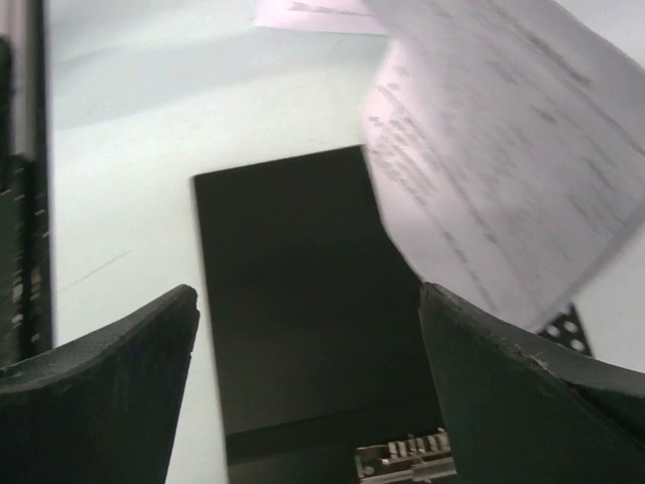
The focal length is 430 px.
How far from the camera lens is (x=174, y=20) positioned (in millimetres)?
489

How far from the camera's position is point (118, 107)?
45.5 centimetres

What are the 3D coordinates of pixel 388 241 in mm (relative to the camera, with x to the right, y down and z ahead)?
(59, 0, 391)

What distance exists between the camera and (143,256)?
39.9 cm

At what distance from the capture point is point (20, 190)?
0.426 metres

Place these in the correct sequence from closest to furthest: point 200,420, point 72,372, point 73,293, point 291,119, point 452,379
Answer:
point 72,372
point 452,379
point 200,420
point 73,293
point 291,119

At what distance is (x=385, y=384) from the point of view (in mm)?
353

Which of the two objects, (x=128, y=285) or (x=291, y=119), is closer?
(x=128, y=285)

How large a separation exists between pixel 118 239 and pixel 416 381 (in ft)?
0.981

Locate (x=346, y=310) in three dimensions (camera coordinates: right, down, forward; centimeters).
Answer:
(2.0, 5.9, 37.3)

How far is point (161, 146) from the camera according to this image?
0.436 m

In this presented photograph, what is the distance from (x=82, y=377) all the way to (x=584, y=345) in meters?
0.386

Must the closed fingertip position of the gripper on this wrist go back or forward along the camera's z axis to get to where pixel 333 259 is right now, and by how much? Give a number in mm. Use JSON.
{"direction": "forward", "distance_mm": 238}

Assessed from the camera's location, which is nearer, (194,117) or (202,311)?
(202,311)

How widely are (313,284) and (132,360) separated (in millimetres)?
290

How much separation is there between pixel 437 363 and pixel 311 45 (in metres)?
0.421

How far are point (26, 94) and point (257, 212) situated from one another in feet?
1.010

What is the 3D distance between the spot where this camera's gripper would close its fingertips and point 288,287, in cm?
23.4

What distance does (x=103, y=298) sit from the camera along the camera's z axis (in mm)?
388

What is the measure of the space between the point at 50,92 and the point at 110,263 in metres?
0.222

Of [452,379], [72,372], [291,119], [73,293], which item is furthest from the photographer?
[291,119]

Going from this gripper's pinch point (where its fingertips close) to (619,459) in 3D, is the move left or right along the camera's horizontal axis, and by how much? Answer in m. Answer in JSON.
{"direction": "right", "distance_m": 0.045}

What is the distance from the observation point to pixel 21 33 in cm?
49.4

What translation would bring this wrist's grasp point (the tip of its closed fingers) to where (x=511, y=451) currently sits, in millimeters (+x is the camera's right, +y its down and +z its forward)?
(42, 23, -65)

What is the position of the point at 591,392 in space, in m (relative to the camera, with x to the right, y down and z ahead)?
(0.038, 0.021, 0.062)

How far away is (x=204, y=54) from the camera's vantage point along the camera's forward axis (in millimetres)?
471

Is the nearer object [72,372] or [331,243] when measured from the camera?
[72,372]
